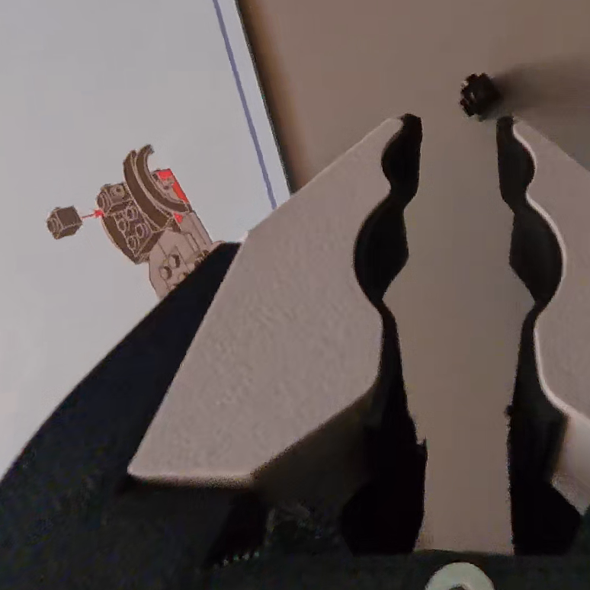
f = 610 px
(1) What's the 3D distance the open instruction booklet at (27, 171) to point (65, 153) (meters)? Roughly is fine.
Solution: Approximately 0.01 m.
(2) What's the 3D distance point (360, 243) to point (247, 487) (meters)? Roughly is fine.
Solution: Approximately 0.04 m.
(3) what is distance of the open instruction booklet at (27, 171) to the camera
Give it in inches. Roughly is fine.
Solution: Approximately 7 in.
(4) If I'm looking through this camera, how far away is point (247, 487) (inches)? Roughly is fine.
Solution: Approximately 3 in.
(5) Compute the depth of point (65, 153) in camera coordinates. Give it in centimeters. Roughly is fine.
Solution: Approximately 18 cm.
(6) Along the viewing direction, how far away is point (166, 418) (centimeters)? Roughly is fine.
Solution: Approximately 8 cm.
